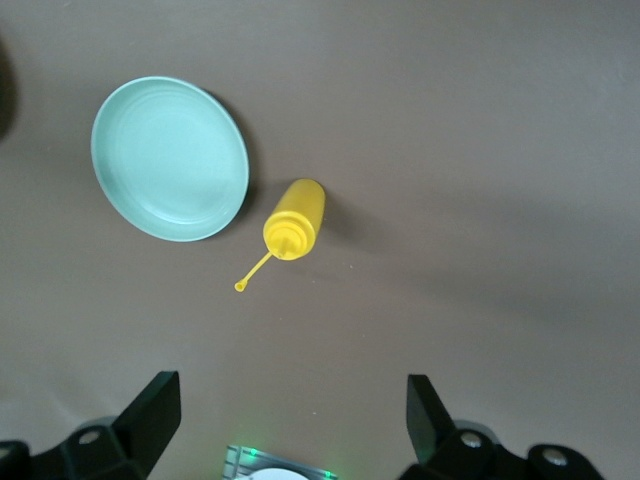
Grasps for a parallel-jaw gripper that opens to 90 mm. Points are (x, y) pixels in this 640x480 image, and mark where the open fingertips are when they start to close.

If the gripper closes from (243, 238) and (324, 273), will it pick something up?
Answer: No

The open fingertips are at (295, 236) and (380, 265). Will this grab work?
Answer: No

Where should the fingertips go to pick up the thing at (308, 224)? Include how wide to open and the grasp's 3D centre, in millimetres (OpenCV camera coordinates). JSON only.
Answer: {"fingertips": [[262, 207], [324, 246]], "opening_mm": 70, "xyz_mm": [-27, -13, 368]}

